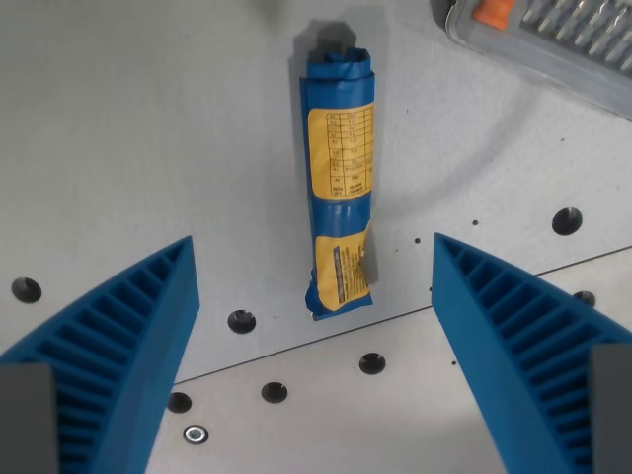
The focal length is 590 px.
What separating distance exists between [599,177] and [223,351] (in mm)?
257

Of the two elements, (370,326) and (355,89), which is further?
(370,326)

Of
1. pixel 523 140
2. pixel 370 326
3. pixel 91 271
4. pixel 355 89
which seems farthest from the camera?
pixel 370 326

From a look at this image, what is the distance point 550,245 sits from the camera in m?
0.372

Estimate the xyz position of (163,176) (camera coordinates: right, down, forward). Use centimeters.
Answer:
(-8.9, -3.8, 34.3)

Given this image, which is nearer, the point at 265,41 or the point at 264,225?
the point at 265,41

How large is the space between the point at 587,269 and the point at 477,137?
0.383 ft

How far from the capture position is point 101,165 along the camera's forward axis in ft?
1.111

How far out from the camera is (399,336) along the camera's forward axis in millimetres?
397

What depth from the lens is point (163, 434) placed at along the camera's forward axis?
0.427 meters

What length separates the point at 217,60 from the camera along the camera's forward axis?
315 mm

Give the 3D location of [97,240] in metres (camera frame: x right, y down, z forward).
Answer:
(-0.133, -0.002, 0.359)

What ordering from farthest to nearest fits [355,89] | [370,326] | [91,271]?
1. [370,326]
2. [91,271]
3. [355,89]

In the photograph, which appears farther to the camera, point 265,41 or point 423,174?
point 423,174

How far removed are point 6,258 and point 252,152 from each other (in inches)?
6.44

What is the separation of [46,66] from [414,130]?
0.652 ft

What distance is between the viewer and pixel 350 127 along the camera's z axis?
0.299m

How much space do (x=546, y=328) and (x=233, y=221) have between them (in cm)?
26.4

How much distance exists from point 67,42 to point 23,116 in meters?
0.049

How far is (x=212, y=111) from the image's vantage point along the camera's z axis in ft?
1.073

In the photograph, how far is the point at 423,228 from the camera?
36.3 centimetres

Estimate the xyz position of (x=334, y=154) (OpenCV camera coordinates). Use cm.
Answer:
(0.8, -4.6, 30.6)

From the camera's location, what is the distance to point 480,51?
0.308 metres
